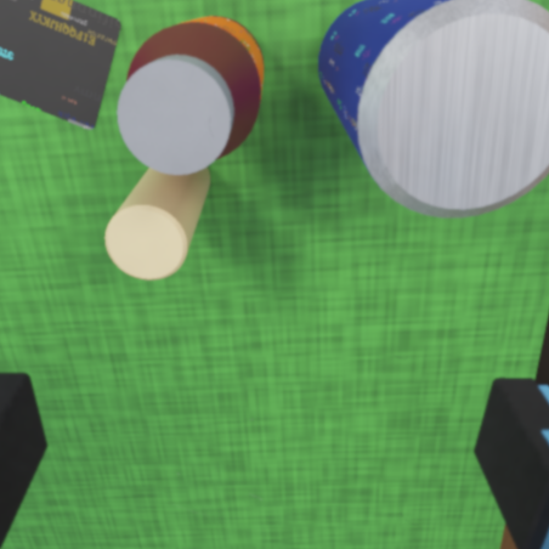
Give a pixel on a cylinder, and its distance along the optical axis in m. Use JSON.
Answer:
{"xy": [157, 224], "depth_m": 0.191}

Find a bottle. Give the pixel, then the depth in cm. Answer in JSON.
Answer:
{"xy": [191, 95], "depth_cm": 13.4}

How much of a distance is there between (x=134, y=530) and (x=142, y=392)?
0.433 feet

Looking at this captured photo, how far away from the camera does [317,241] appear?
28.6 cm

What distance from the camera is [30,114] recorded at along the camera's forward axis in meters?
0.253

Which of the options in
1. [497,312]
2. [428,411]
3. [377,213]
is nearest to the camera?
[377,213]

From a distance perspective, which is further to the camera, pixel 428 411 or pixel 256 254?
pixel 428 411

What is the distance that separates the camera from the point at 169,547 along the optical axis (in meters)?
0.404

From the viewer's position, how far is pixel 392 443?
354mm

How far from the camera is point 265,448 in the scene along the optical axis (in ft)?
1.170

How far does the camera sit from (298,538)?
15.69 inches

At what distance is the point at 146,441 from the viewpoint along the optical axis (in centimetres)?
35.4

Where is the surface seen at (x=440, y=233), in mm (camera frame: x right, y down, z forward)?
(88, -22, 284)

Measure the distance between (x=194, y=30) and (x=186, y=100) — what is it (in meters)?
0.035

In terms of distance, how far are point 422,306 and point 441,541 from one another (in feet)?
0.667

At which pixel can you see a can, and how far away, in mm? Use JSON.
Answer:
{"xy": [453, 96], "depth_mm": 122}

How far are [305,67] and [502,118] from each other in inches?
5.49

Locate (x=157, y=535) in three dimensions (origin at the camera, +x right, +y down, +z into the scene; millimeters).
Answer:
(-88, 195, 398)

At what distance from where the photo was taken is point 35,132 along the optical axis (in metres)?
0.258

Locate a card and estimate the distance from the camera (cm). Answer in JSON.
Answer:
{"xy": [16, 38], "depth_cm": 23.6}
